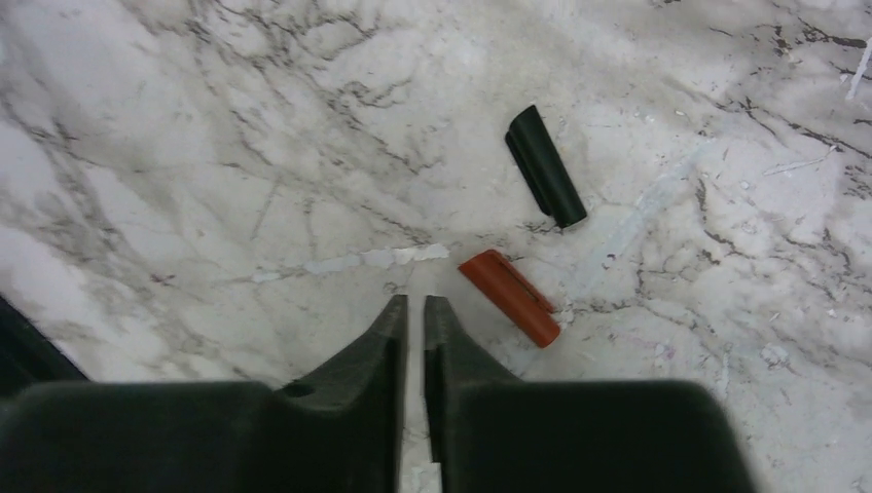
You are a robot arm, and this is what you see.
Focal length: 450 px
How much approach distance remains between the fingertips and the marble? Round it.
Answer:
6 cm
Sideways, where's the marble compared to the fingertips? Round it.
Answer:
7 cm to the left
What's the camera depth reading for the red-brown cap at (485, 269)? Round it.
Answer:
16 cm
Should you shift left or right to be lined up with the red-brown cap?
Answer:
right
